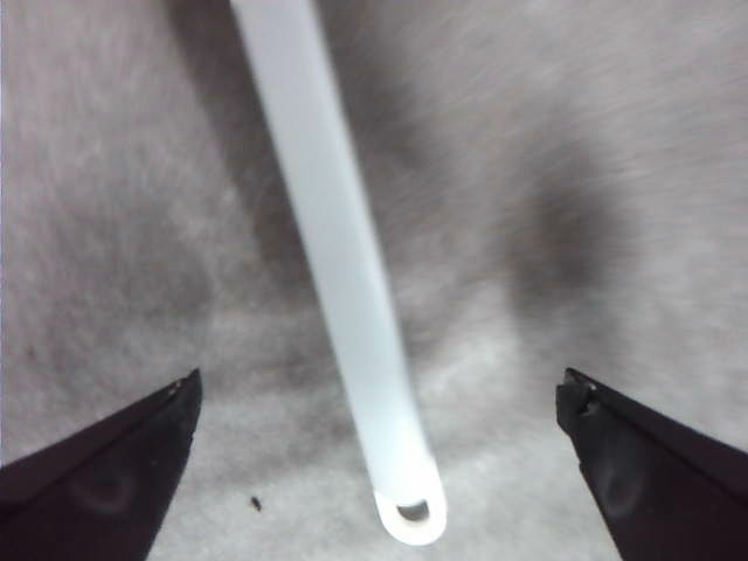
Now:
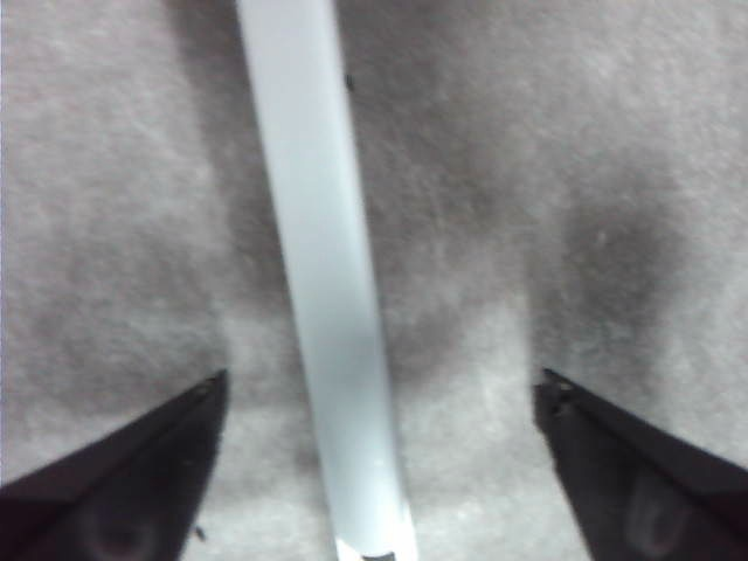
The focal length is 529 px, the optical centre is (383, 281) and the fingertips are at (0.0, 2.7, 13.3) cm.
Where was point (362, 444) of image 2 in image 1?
[391, 411]
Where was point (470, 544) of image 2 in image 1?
[490, 490]
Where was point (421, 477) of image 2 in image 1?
[441, 436]
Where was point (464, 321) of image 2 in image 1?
[462, 299]
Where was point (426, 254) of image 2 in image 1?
[425, 243]
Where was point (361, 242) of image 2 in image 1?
[371, 238]
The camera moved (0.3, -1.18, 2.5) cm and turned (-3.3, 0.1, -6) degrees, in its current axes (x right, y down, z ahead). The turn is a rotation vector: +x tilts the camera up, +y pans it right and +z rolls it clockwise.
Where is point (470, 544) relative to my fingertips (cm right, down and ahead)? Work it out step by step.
Match in image 1: (490, 490)
Lens distortion: small
Without the rotation = (490, 490) rotated by (3.3, -0.1, 6) degrees = (466, 465)
Shift in y = 465 - 544 = -79 px
Pixels from centre = 465 - 281 = 184 px
Depth = (focal length · move down - pixels from centre · move ahead) / shift = (529 · (-1.18) - 184 · 2.5) / (-79) = (-624.22 - 460) / (-79) = -1084.22 / (-79) = 13.7 cm
Right of the camera = (x - centre x) · depth / focal length = (470 - 383) · 13.7 / 529 = 2.3 cm
Down from the camera = (y - centre y) · depth / focal length = (544 - 281) · 13.7 / 529 = 6.8 cm
Offset = (right, down, depth) - fingertips = (2.3, 6.8, 13.7) - (0.0, 2.7, 13.3) = (2.3, 4.1, 0.4) cm
Between the fingers? no
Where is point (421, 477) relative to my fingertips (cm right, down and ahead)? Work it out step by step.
Match in image 1: (441, 436)
Lens distortion: small
Without the rotation = (441, 436) rotated by (3.3, -0.1, 6) degrees = (425, 409)
Shift in y = 409 - 477 = -68 px
Pixels from centre = 409 - 281 = 128 px
Depth = (focal length · move down - pixels from centre · move ahead) / shift = (529 · (-1.18) - 128 · 2.5) / (-68) = (-624.22 - 320) / (-68) = -944.22 / (-68) = 13.9 cm
Right of the camera = (x - centre x) · depth / focal length = (421 - 383) · 13.9 / 529 = 1.0 cm
Down from the camera = (y - centre y) · depth / focal length = (477 - 281) · 13.9 / 529 = 5.2 cm
Offset = (right, down, depth) - fingertips = (1.0, 5.2, 13.9) - (0.0, 2.7, 13.3) = (1.0, 2.5, 0.6) cm
Between the fingers? no
